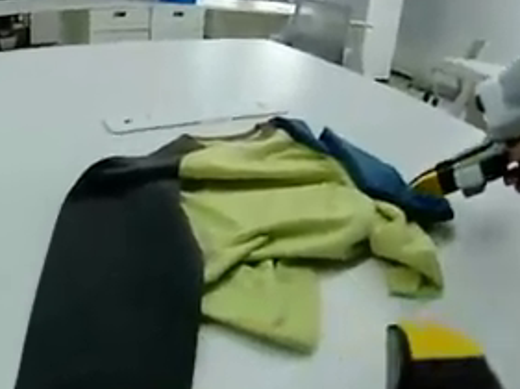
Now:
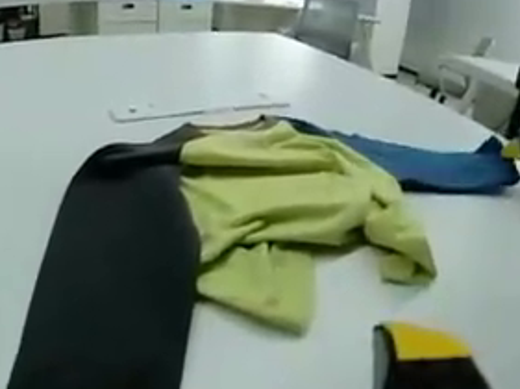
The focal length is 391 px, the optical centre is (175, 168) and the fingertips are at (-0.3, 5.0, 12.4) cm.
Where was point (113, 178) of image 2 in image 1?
[110, 194]
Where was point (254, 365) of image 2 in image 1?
[263, 387]
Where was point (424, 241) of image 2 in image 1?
[431, 253]
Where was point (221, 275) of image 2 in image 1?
[225, 294]
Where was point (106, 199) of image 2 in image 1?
[103, 215]
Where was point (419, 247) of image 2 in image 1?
[425, 259]
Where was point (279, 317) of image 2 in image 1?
[286, 337]
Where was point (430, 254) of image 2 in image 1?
[437, 266]
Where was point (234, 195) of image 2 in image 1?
[235, 209]
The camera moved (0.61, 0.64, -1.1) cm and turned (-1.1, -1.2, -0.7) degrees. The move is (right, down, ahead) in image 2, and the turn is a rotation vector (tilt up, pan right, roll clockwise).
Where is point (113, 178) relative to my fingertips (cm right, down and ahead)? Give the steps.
Match in image 1: (110, 194)
Lens distortion: small
With the camera's turn undone = (110, 194) rotated by (1.1, 1.2, 0.7) degrees = (118, 186)
Shift in y = 186 - 178 = 8 px, too small to triangulate
Depth ≈ 37.1 cm
Right of the camera = (x - centre x) · depth / focal length = (113 - 175) · 37.1 / 391 = -5.9 cm
Down from the camera = (y - centre y) · depth / focal length = (178 - 168) · 37.1 / 391 = 0.9 cm
From the fingertips = (right, down, depth) - fingertips = (-5.9, 0.9, 37.1) - (-0.3, 5.0, 12.4) = (-5.6, -4.1, 24.7) cm
Between the fingers? no
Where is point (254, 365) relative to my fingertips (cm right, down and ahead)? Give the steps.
Match in image 1: (263, 387)
Lens distortion: too large to triangulate
Depth ≈ 21.2 cm
Right of the camera ≈ 4.8 cm
Down from the camera ≈ 11.9 cm
From the fingertips = (right, down, depth) - fingertips = (4.8, 11.9, 21.2) - (-0.3, 5.0, 12.4) = (5.1, 6.9, 8.8) cm
Between the fingers? no
